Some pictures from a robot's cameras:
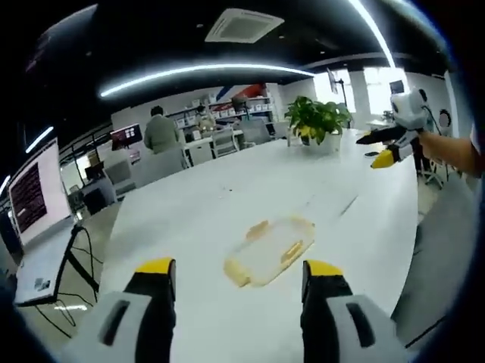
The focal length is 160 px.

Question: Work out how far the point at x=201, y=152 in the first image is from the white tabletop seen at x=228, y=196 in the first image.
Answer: roughly 265 cm

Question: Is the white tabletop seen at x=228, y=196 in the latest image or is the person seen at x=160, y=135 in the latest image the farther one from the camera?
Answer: the person

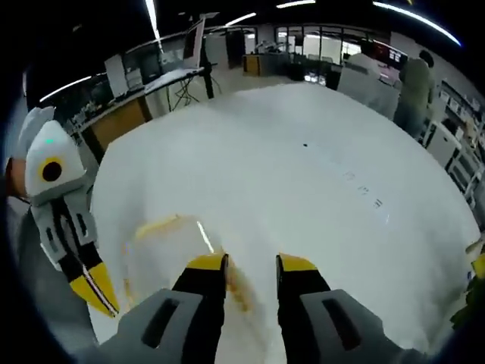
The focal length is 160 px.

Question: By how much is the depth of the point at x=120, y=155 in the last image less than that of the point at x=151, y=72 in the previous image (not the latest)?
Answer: 227 cm

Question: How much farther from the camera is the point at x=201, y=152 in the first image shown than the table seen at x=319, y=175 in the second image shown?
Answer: 272 cm

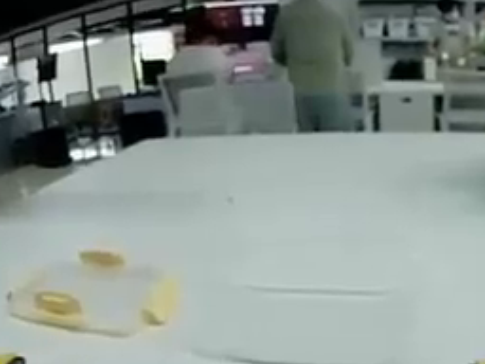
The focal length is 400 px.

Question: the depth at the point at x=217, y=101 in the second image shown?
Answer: roughly 60 cm

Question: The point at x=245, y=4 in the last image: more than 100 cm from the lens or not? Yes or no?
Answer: yes

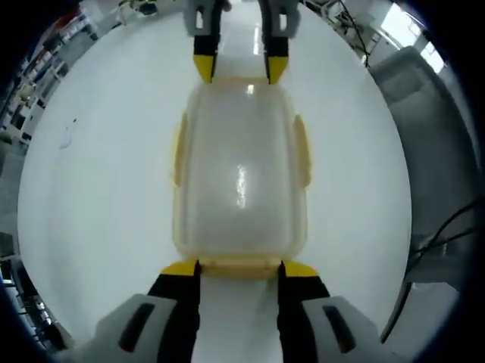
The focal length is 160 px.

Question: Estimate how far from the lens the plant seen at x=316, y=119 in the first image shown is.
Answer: roughly 68 cm

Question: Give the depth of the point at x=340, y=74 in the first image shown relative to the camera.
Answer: roughly 365 cm

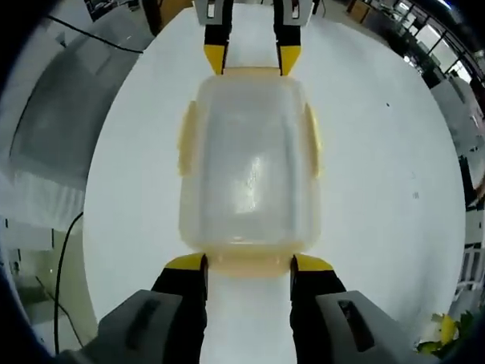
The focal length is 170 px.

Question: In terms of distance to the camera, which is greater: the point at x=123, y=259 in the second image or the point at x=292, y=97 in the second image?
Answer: the point at x=292, y=97 in the second image

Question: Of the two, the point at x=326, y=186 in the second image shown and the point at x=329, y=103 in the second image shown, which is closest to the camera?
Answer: the point at x=326, y=186 in the second image shown

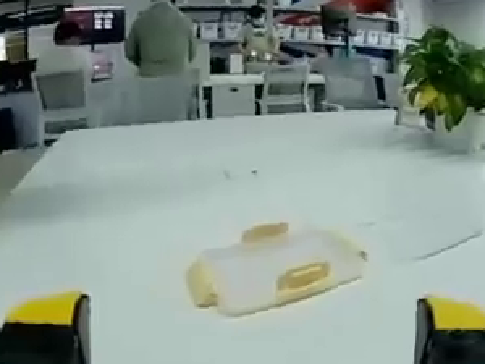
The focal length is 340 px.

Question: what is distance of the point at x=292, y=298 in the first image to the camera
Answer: roughly 19 cm

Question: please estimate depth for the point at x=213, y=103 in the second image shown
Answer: roughly 59 cm

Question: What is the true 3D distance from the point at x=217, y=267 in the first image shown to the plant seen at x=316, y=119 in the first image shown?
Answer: roughly 76 cm

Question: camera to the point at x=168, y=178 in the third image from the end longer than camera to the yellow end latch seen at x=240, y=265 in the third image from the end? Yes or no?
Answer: yes

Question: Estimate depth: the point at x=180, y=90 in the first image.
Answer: roughly 477 cm

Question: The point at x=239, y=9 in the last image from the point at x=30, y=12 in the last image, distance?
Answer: roughly 373 cm

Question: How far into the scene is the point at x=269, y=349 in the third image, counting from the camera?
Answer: roughly 31 cm

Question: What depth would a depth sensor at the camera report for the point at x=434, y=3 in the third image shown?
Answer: roughly 475 cm

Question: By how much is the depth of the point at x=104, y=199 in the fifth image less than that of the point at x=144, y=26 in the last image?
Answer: 217 cm

